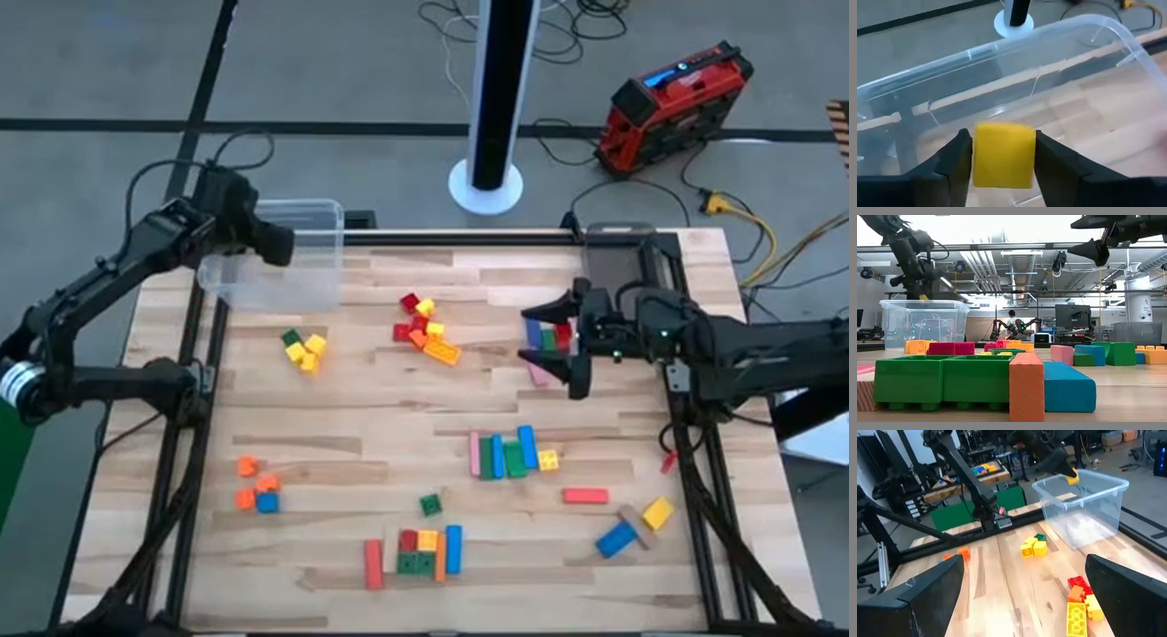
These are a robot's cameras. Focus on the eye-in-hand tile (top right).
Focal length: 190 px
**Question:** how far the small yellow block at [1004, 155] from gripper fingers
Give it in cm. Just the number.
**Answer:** 2.2

